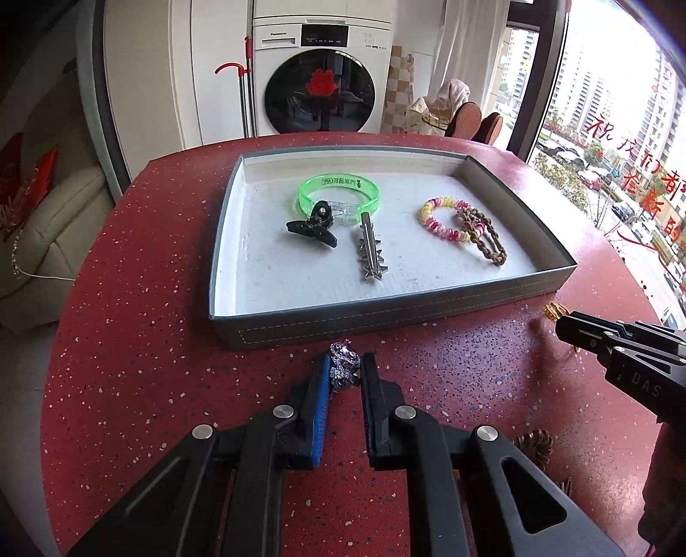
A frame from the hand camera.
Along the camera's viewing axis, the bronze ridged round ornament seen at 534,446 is 10.4 centimeters out.
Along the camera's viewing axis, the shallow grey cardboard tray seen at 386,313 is 14.6 centimeters out.
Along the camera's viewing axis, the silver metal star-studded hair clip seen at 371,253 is 19.0 centimeters out.
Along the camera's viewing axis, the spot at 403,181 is 28.3 centimeters out.
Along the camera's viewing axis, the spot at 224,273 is 15.4 centimeters out.
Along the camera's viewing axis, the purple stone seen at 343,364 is 12.3 centimeters out.
